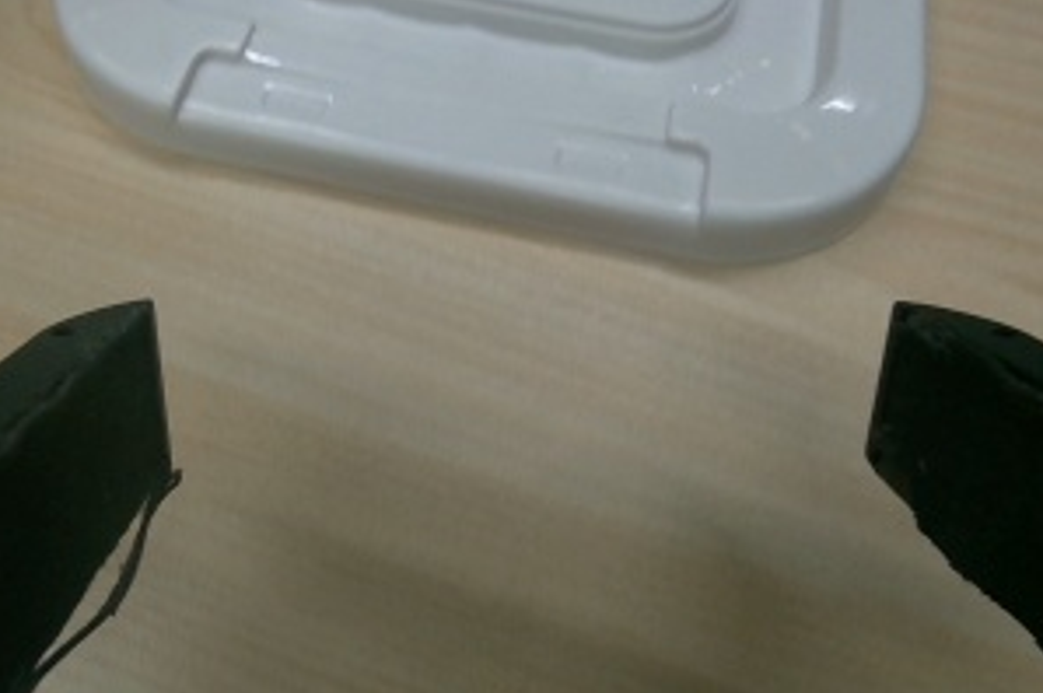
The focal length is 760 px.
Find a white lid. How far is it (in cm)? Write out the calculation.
Location: (498, 120)
Edge pixels: (78, 61), (922, 61)
Apparent size = 922 - 78 = 844 px
True size ~ 15.5 cm
Distance = focal length * true size / apparent size = 760 * 15.5 / 844 = 14.0 cm
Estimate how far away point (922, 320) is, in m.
0.080
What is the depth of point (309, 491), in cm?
11.7
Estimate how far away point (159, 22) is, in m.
0.142
